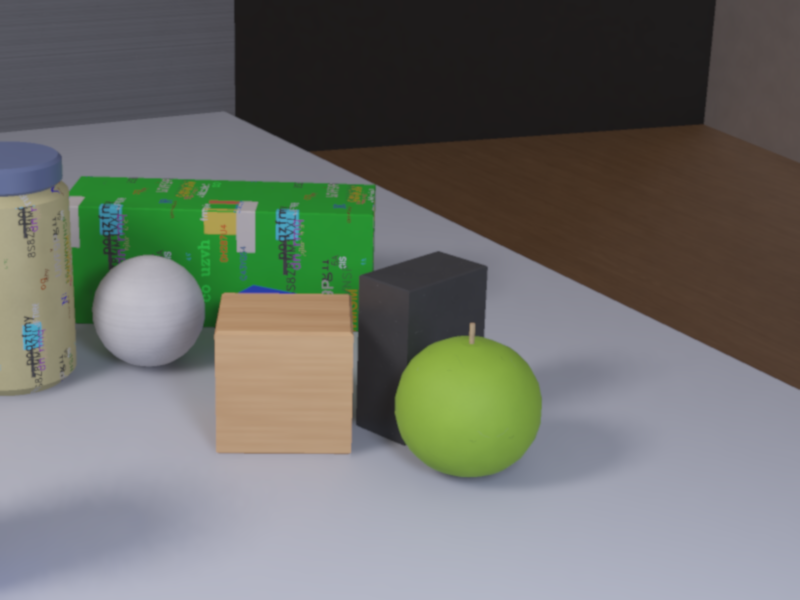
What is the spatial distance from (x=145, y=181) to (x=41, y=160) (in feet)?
0.545

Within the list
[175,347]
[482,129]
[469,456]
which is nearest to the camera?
[469,456]

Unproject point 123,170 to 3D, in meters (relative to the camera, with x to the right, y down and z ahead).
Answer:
(-0.236, -0.111, 1.288)

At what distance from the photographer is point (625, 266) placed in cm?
318.3

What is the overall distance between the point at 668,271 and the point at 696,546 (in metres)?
2.509

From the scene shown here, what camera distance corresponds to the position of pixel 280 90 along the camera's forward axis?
3.945m

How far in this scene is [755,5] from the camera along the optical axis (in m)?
4.188

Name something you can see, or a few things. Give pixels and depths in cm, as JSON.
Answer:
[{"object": "ball", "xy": [148, 311], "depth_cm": 84.1}]

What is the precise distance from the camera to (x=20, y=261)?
0.803m

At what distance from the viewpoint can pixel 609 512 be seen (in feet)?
2.370

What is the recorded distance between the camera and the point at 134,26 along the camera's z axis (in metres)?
1.437

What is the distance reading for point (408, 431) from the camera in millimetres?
735

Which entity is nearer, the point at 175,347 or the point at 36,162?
the point at 36,162

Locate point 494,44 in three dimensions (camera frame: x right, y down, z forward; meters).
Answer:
(0.260, -0.702, 4.137)

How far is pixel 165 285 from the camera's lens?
847 mm

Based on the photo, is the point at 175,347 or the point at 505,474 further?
the point at 175,347

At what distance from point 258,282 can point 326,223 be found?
2.25 inches

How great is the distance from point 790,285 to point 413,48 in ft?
4.539
